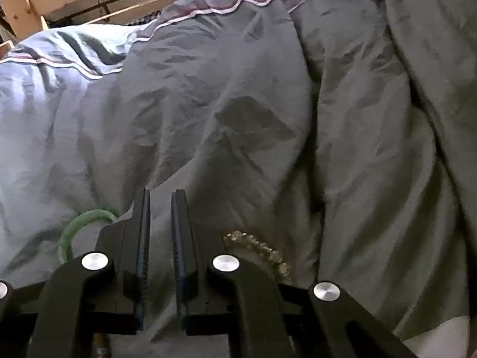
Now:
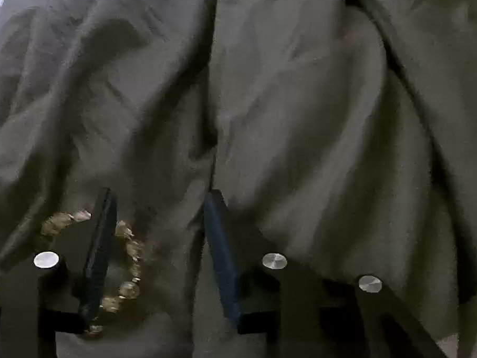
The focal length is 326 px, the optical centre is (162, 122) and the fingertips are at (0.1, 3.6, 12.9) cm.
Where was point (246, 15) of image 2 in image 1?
[344, 116]
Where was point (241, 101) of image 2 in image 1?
[343, 182]
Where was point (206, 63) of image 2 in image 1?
[313, 151]
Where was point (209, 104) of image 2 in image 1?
[316, 182]
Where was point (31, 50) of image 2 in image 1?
[166, 127]
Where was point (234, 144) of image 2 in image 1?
[339, 209]
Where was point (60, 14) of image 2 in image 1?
[185, 97]
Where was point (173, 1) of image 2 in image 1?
[284, 95]
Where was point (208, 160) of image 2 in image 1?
[317, 219]
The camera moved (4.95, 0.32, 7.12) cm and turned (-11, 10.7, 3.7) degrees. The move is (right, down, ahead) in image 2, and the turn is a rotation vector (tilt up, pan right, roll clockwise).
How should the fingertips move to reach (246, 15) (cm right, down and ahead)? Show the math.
Same point in image 1: (344, 116)
Lens distortion: too large to triangulate
Depth ≈ 18.0 cm
Right of the camera ≈ 5.0 cm
Down from the camera ≈ -6.3 cm
Offset = (right, down, depth) − fingertips = (5.0, -6.3, 18.0) − (0.1, 3.6, 12.9) = (4.9, -9.9, 5.1) cm
Between the fingers? no
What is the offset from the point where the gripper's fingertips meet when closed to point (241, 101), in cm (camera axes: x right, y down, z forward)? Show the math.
Same point in image 1: (343, 182)
Lens distortion: too large to triangulate
Depth ≈ 14.9 cm
Right of the camera = (x − centre x) × depth ÷ focal length = (241 − 162) × 14.9 ÷ 326 = 3.6 cm
Down from the camera = (y − centre y) × depth ÷ focal length = (101 − 122) × 14.9 ÷ 326 = -1.0 cm
Offset = (right, down, depth) − fingertips = (3.6, -1.0, 14.9) − (0.1, 3.6, 12.9) = (3.5, -4.6, 2.0) cm
Between the fingers? no
